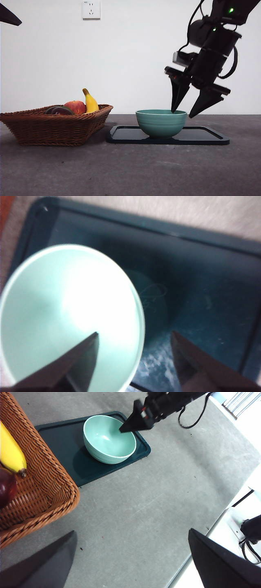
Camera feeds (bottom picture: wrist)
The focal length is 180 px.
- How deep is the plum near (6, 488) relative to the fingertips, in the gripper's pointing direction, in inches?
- 6 in
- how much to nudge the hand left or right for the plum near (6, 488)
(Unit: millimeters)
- left by 183 mm
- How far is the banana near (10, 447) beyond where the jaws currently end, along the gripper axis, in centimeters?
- 20 cm
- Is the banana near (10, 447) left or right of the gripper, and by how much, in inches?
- left by 8 in
